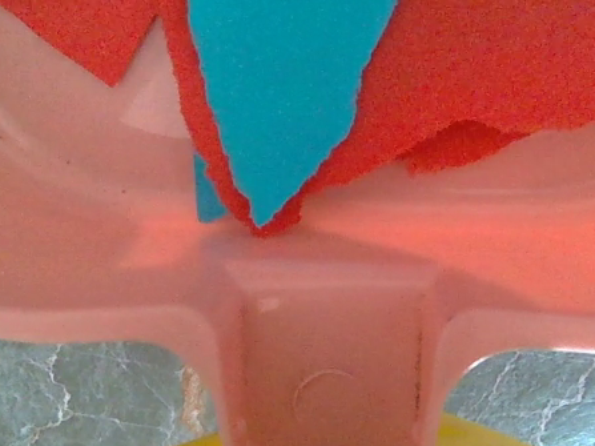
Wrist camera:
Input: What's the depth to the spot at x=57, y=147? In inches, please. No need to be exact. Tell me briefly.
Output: Estimated at 3 inches.
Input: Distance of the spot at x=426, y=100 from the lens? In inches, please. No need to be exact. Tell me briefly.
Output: About 3 inches.
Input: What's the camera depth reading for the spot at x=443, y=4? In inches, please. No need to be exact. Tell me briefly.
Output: 3 inches from the camera.
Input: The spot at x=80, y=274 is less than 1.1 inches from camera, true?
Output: no
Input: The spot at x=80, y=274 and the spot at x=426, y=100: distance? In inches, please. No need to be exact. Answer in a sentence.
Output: I'd say 2 inches.
